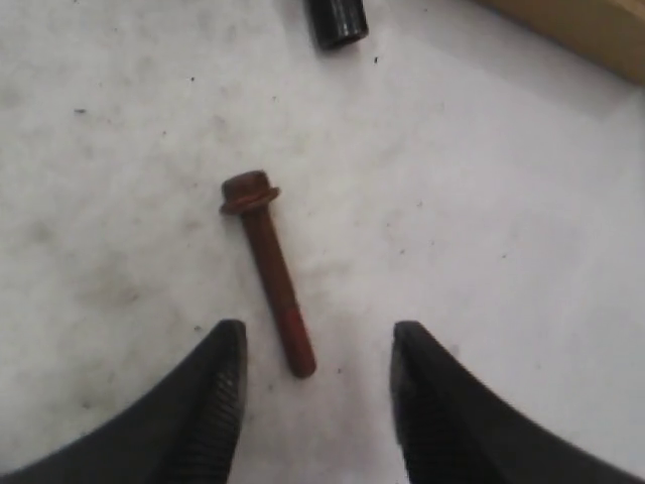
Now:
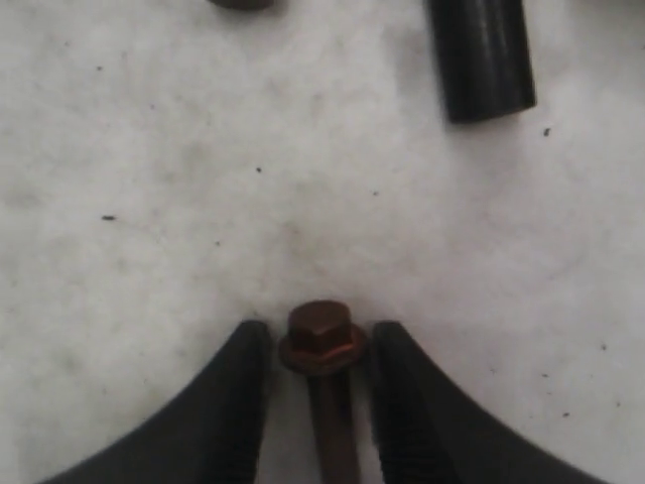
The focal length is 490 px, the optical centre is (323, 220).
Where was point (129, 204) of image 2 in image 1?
[96, 102]
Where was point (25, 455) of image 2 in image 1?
[7, 312]
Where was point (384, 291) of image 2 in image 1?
[284, 168]
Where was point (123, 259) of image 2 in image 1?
[91, 145]
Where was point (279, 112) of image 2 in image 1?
[205, 38]
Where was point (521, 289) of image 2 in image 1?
[370, 165]
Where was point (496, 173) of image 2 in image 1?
[348, 87]
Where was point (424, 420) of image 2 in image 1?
on the gripper
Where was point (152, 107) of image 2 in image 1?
[113, 30]
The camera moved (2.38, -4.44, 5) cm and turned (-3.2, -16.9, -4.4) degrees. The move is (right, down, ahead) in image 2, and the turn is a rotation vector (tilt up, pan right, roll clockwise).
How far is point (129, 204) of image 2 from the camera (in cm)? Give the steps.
Same point in image 1: (96, 102)
Lens distortion: small
Without the rotation = (96, 102) rotated by (3.2, 16.9, 4.4) degrees = (262, 73)
Shift in x = 262 - 129 = 133 px
Pixels from centre = 262 - 323 = -61 px
Depth = (focal length * move right - pixels from centre * move ahead) / shift = (490 * 2.38 - (-61) * 5) / 133 = (1166.2 - (-305)) / 133 = 1471.2 / 133 = 11.1 cm
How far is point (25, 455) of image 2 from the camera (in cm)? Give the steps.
Same point in image 1: (7, 312)
Lens distortion: small
Without the rotation = (7, 312) rotated by (3.2, 16.9, 4.4) degrees = (181, 258)
Shift in y = 258 - 455 = -197 px
Pixels from centre = 258 - 220 = 38 px
Depth = (focal length * move down - pixels from centre * move ahead) / shift = (490 * (-4.44) - 38 * 5) / (-197) = (-2175.6 - 190) / (-197) = -2365.6 / (-197) = 12.0 cm
